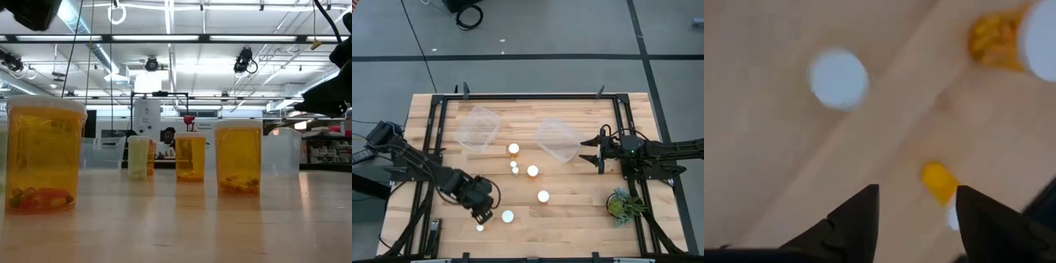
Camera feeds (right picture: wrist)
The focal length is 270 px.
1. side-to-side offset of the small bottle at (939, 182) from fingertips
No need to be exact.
Something like 2 centimetres to the right.
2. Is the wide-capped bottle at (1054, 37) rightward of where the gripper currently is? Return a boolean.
true
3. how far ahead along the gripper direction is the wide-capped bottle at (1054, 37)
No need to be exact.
Estimated 6 centimetres.
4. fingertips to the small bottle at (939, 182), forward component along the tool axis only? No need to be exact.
10 centimetres.
